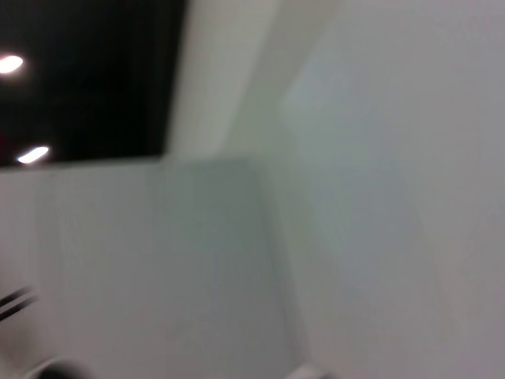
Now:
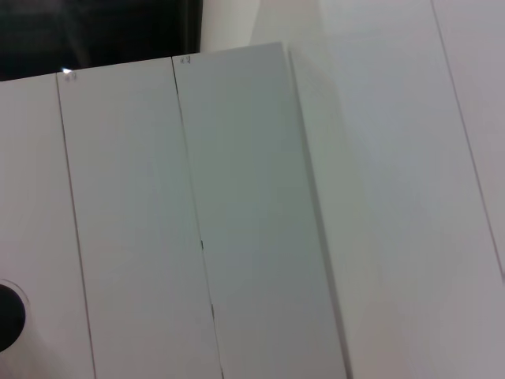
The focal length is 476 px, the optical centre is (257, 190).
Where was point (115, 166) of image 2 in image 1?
[84, 261]
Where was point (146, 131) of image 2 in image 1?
[118, 229]
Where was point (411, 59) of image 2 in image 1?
[361, 195]
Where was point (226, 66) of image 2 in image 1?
[197, 175]
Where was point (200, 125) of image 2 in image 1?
[170, 225]
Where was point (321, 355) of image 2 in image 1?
out of view
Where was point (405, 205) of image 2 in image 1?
[355, 314]
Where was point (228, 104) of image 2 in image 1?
[197, 208]
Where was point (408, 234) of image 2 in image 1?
[357, 339]
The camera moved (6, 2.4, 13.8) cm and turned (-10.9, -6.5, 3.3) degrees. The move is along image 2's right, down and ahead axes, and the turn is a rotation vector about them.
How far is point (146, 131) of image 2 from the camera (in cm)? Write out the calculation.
In image 1: (118, 229)
Lens distortion: small
Without the rotation = (118, 229) rotated by (10.9, 6.5, -3.3) degrees = (175, 145)
Parallax in x = 175 - 146 = 29 px
Pixels from centre = 175 - 257 = -82 px
Depth = (focal length * move right - pixels from centre * move ahead) / parallax = (476 * 6 - (-82) * 13.8) / 29 = (2856 - (-1131.6)) / 29 = 3987.6 / 29 = 137.5 cm
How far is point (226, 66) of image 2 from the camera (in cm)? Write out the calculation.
In image 1: (197, 175)
Lens distortion: small
Without the rotation = (197, 175) rotated by (10.9, 6.5, -3.3) degrees = (247, 85)
Parallax in x = 247 - 226 = 21 px
Pixels from centre = 247 - 257 = -10 px
Depth = (focal length * move right - pixels from centre * move ahead) / parallax = (476 * 6 - (-10) * 13.8) / 21 = (2856 - (-138)) / 21 = 2994 / 21 = 142.6 cm
